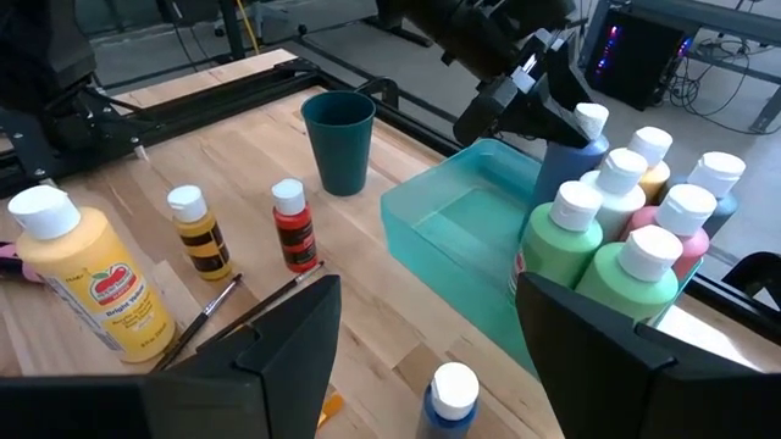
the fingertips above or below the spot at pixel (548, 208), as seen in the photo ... Below
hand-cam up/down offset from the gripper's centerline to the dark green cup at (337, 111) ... 1 cm up
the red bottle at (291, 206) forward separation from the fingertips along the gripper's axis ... 23 cm
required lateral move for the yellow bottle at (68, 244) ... Left
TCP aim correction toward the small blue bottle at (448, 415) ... 2 cm to the right / 13 cm down
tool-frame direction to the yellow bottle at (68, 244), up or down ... Down
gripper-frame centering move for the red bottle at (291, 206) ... 11 cm to the left / 6 cm down
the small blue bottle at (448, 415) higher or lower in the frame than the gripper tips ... Lower
